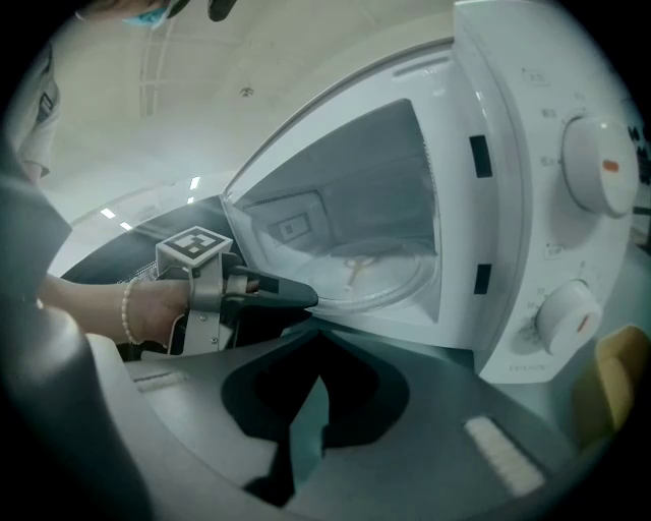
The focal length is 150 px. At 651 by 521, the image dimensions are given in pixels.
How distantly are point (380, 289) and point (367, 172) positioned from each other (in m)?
0.28

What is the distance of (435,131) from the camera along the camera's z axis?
0.203ft

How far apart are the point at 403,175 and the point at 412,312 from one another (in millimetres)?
286

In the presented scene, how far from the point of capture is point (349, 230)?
1.416ft

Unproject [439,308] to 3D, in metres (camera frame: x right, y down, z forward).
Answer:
(0.096, 0.042, 0.105)

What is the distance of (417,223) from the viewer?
31.3 cm

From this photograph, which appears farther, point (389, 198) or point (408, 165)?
point (389, 198)

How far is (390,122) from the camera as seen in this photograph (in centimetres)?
9.2

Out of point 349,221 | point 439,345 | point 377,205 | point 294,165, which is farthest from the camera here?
point 349,221

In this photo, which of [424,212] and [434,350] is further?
[424,212]

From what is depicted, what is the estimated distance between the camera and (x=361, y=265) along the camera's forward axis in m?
0.28

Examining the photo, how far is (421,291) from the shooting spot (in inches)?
6.37

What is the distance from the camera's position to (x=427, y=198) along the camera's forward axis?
0.28 m

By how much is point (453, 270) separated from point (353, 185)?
0.34 meters

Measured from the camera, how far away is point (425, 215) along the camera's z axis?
294 millimetres

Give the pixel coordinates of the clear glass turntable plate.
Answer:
[377,277]

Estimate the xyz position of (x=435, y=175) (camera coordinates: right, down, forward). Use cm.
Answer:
(6.7, -4.8, 7.3)

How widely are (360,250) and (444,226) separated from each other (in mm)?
259
